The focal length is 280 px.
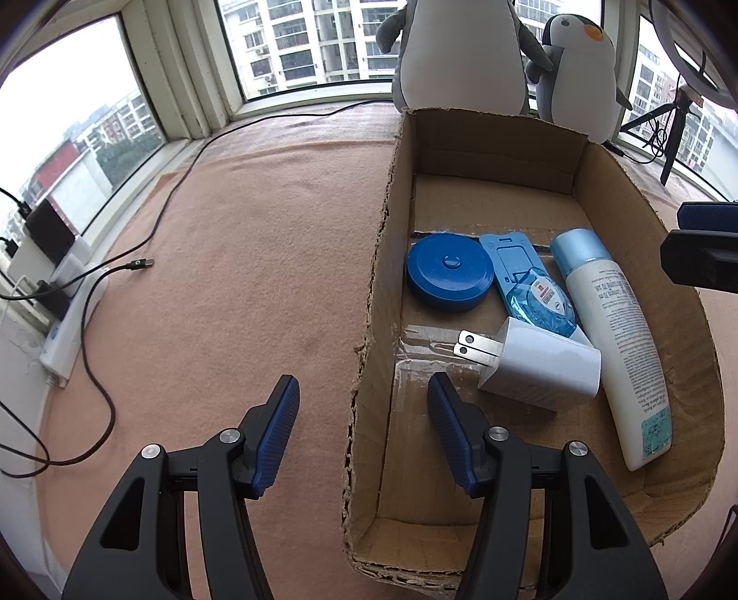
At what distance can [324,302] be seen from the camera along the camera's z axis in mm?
161

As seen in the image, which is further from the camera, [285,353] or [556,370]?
[285,353]

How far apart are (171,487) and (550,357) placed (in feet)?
0.45

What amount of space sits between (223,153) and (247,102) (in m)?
0.20

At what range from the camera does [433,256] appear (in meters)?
0.14

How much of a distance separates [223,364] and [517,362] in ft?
0.48

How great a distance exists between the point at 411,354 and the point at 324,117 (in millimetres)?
360

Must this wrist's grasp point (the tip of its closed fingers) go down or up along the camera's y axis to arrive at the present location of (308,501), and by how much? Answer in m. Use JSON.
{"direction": "down", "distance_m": 0.054}

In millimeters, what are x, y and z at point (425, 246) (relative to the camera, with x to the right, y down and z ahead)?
(34, -32, 148)

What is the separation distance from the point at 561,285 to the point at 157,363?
0.26 meters

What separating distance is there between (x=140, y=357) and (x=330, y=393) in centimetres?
13.8

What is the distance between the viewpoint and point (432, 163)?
0.639 ft

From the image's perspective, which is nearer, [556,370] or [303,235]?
[556,370]

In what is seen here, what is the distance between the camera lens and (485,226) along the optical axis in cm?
16.8

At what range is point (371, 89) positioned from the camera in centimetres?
37.7

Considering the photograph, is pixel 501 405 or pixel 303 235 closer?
pixel 501 405

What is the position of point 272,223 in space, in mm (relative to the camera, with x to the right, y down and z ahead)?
(-70, -63, 203)

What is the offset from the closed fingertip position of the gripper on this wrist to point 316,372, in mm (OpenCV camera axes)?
(-23, -1, 7)

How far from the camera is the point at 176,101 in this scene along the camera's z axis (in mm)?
300

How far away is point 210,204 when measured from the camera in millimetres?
229

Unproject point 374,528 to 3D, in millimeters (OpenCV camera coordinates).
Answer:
(5, 90, 88)

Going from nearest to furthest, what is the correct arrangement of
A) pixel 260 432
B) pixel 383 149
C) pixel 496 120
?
1. pixel 260 432
2. pixel 496 120
3. pixel 383 149

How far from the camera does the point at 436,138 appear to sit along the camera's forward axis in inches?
6.94

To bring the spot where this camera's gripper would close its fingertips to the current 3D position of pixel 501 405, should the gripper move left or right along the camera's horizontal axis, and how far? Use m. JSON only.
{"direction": "right", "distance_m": 0.065}

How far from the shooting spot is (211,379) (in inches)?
5.41

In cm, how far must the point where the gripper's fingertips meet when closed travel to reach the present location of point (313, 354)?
3.0

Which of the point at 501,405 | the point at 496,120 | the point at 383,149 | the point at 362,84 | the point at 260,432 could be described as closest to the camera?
the point at 260,432
